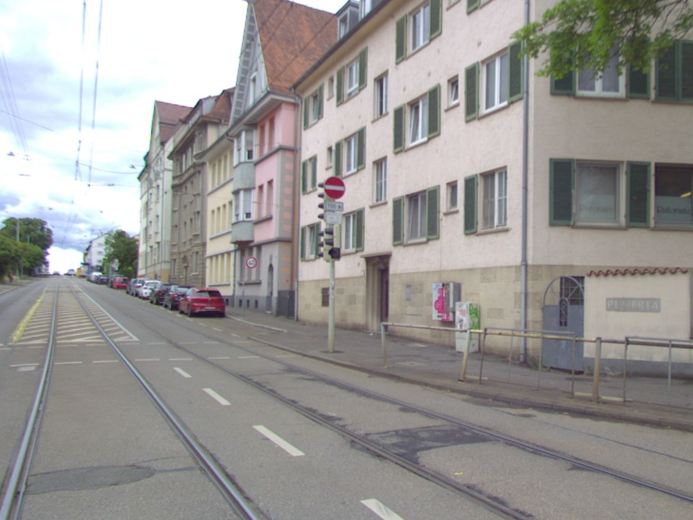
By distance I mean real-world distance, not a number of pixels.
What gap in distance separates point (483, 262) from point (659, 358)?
5443 mm

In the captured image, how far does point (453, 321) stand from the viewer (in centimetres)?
1603

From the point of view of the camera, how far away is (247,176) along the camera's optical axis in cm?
3601

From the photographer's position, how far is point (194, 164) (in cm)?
5421

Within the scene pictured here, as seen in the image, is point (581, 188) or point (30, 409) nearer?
point (30, 409)

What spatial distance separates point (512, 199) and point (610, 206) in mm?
2280

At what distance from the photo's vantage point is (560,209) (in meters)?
13.6

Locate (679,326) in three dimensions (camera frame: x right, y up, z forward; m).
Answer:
(6.00, -1.16, 10.33)

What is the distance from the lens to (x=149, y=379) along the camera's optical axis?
11.8 m

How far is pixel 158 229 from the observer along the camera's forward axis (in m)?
69.8

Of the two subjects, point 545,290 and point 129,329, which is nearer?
point 545,290

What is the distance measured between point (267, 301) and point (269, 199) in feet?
17.8

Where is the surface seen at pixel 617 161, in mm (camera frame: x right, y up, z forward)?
(6313, 2244, 13615)

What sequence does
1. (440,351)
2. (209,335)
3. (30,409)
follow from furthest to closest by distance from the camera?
(209,335) → (440,351) → (30,409)

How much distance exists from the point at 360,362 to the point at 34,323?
19482 millimetres

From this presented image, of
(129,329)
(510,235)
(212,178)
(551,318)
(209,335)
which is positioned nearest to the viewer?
(551,318)

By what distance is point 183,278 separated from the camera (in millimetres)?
58280

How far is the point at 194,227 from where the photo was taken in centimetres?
5244

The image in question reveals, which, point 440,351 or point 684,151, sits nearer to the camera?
point 684,151

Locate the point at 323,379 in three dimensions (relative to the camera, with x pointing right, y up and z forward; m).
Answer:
(-0.42, -2.25, 11.88)

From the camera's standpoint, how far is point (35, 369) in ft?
44.2

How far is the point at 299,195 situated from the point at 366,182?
10.4 metres

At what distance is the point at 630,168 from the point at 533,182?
232cm
